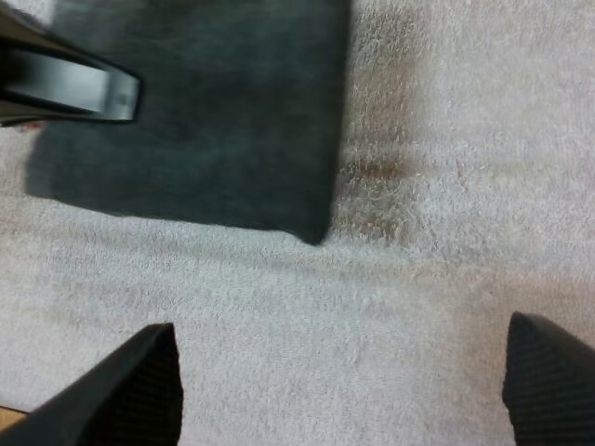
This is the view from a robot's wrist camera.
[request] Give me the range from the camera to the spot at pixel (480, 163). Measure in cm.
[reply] 35.1
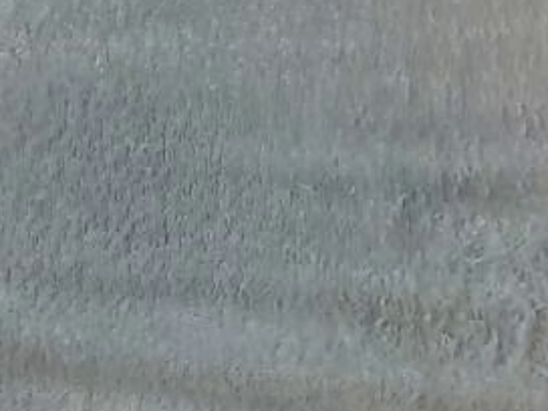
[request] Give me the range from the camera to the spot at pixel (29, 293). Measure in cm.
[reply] 44.4
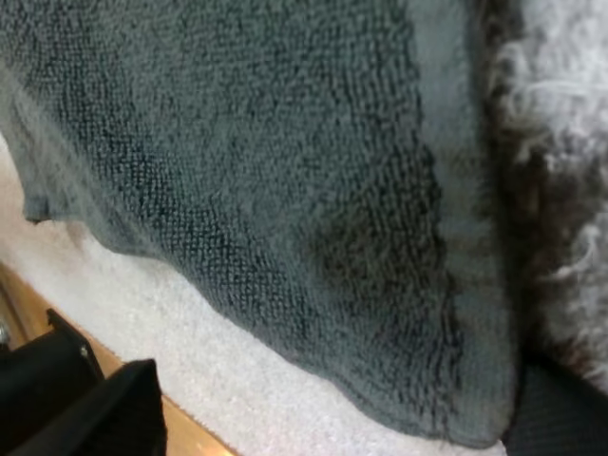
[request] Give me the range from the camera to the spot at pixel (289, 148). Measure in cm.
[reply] 12.6
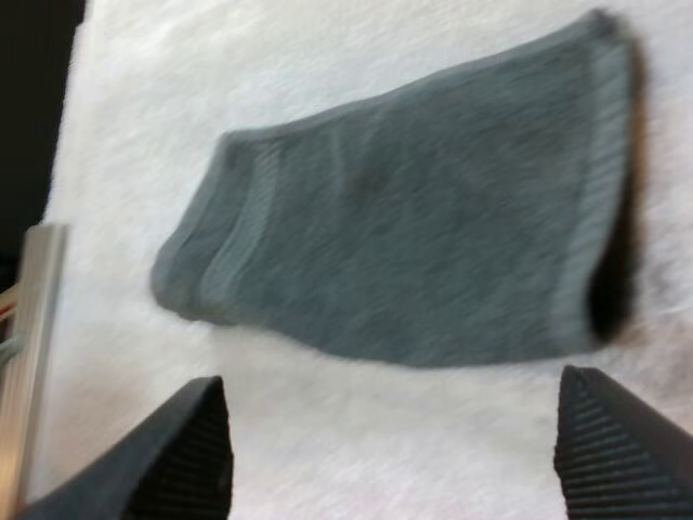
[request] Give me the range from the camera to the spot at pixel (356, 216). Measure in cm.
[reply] 36.6
